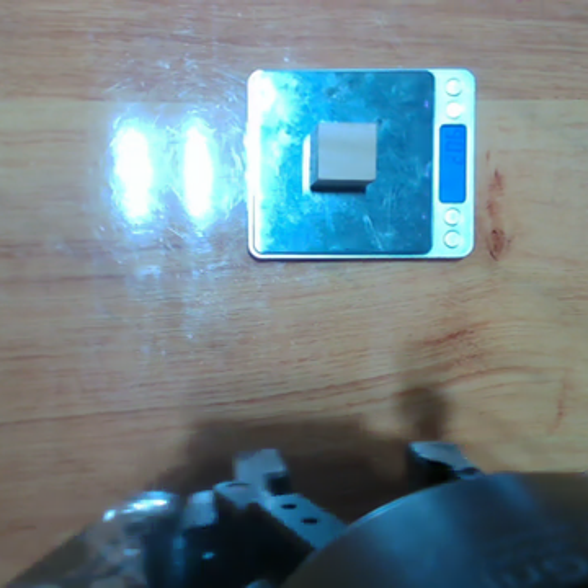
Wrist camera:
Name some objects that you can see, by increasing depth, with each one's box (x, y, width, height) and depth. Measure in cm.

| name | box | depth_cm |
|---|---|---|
| beige cube | [309, 122, 68, 69] | 38.2 |
| silver digital scale | [245, 69, 230, 191] | 38.2 |

